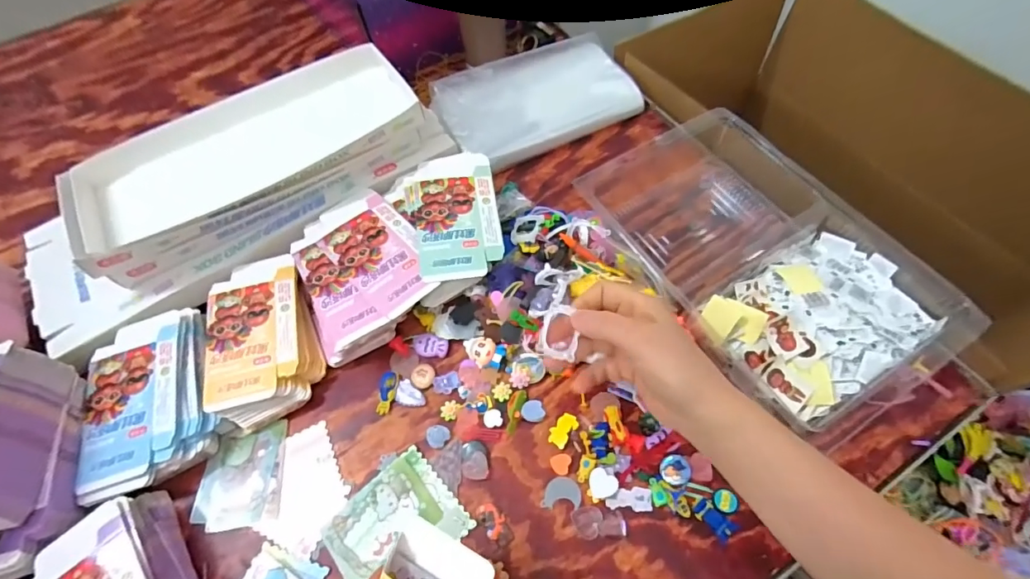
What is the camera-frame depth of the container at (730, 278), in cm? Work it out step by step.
Edge pixels: (617, 155), (913, 389)
Actual size parallel to the image plane ≈ 38.4 cm
Size in the image = √((913 − 617)² + (389 − 155)²) = 377 px
Focal length ≈ 480 px
Distance = focal length × actual size ÷ size in the image = 480 × 38.4 ÷ 377 = 48.9 cm
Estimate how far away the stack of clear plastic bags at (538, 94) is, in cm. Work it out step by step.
Edge pixels: (448, 133), (617, 64)
Actual size parallel to the image plane ≈ 24.0 cm
Size in the image = √((617 − 448)² + (133 − 64)²) = 183 px
Distance = focal length × actual size ÷ size in the image = 480 × 24.0 ÷ 183 = 63.0 cm
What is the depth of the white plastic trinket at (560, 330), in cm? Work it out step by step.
Edge pixels: (559, 304), (560, 360)
Actual size parallel to the image plane ≈ 4.4 cm
Size in the image = √((560 − 559)² + (360 − 304)²) = 56 px
Distance = focal length × actual size ÷ size in the image = 480 × 4.4 ÷ 56 = 37.7 cm
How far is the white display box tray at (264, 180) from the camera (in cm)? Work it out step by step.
Edge pixels: (69, 239), (419, 97)
Actual size parallel to the image plane ≈ 41.1 cm
Size in the image = √((419 − 69)² + (239 − 97)²) = 378 px
Distance = focal length × actual size ÷ size in the image = 480 × 41.1 ÷ 378 = 52.2 cm
